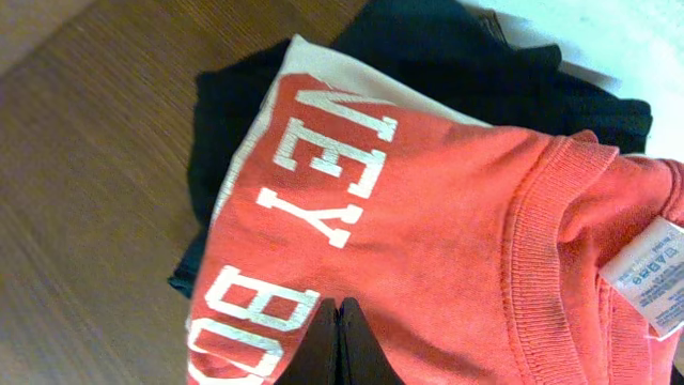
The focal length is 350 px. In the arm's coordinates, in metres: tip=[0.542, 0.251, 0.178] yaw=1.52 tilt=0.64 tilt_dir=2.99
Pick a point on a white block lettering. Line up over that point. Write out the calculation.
White block lettering: at (347, 214)
Going straight down, the gripper lands at: (322, 277)
Gap right in the image ≈ 0.010 m
Gap up in the image ≈ 0.039 m
Image right, in the arm's axes = (cos(yaw), sin(yaw)) = (cos(1.52), sin(1.52)) = (0.051, 0.999)
Image up, in the arm's axes = (-sin(yaw), cos(yaw)) = (-0.999, 0.051)
Move = gap right × image right + gap up × image up = 0.010 × (0.051, 0.999) + 0.039 × (-0.999, 0.051) = (-0.038, 0.012) m
Goal = tip + move = (0.542, 0.251) + (-0.038, 0.012) = (0.504, 0.263) m
Distance to move = √((-0.038)² + 0.012²) = 0.040 m
Already lined up (within 0.02 m)? 0.040 ≥ 0.02, so no
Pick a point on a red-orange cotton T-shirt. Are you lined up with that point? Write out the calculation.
Red-orange cotton T-shirt: at (454, 279)
Going straight down, the gripper lands at: (322, 277)
Gap right in the image ≈ 0.072 m
Gap up in the image ≈ 0.005 m
Image right, in the arm's axes = (cos(yaw), sin(yaw)) = (cos(1.52), sin(1.52)) = (0.051, 0.999)
Image up, in the arm's axes = (-sin(yaw), cos(yaw)) = (-0.999, 0.051)
Move = gap right × image right + gap up × image up = 0.072 × (0.051, 0.999) + 0.005 × (-0.999, 0.051) = (-0.001, 0.072) m
Goal = tip + move = (0.542, 0.251) + (-0.001, 0.072) = (0.541, 0.323) m
Distance to move = √((-0.001)² + 0.072²) = 0.072 m
Lined up (within 0.02 m)? 0.072 ≥ 0.02, so no
